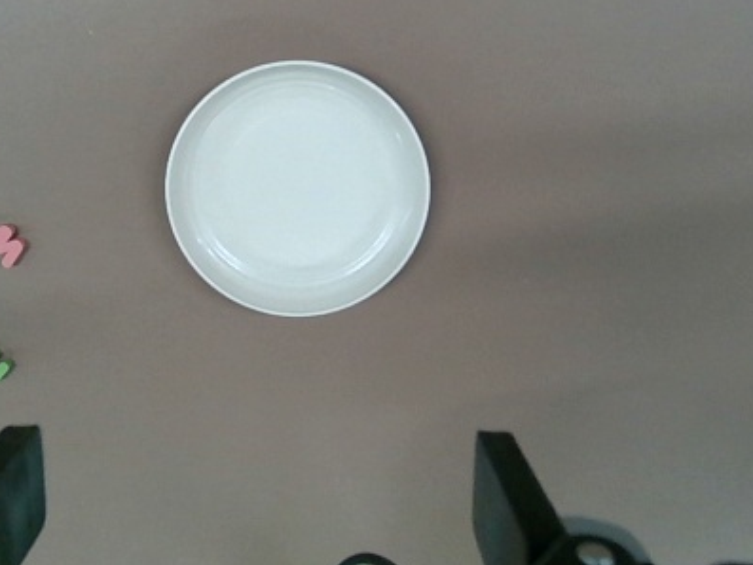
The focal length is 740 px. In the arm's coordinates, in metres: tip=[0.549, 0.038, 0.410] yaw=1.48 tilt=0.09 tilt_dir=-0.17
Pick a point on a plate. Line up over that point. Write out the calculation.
Plate: pixel (298, 179)
Going straight down, the gripper lands at: (297, 149)
Error right in the picture ≈ 0.000 m
Error up in the picture ≈ -0.023 m
Picture right, in the arm's axes = (cos(yaw), sin(yaw)) = (cos(1.48), sin(1.48)) = (0.091, 0.996)
Picture up, in the arm's axes = (-sin(yaw), cos(yaw)) = (-0.996, 0.091)
Move = error right × picture right + error up × picture up = 0.000 × (0.091, 0.996) + (-0.023) × (-0.996, 0.091) = (0.023, -0.002) m
Target = tip + move = (0.549, 0.038) + (0.023, -0.002) = (0.572, 0.036) m
Distance to move = √(0.023² + (-0.002)²) = 0.023 m
Already lined up (within 0.02 m)? 0.023 ≥ 0.02, so no
